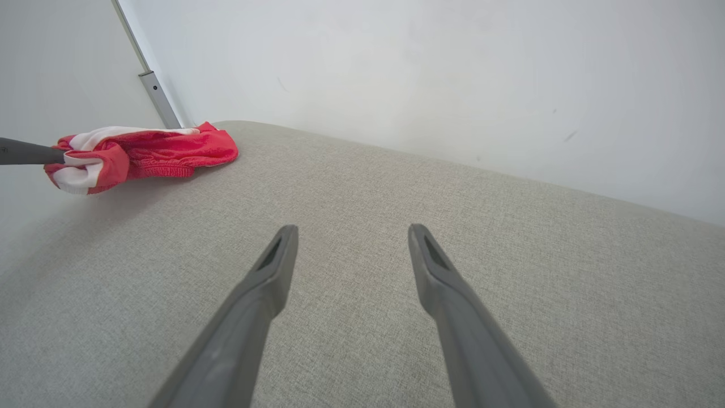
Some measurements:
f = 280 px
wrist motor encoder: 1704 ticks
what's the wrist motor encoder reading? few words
1704 ticks
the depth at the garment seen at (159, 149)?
Around 13.1 inches.
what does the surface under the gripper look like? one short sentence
It's a flat grey surface with a fine, fabric-like texture.
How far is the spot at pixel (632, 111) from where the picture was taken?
Around 13.4 inches.
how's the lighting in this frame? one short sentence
The scene is brightly and fairly evenly lit.
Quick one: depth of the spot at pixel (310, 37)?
Around 20.2 inches.
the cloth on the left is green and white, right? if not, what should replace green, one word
Red
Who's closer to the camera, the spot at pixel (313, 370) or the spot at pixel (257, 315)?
The spot at pixel (257, 315).
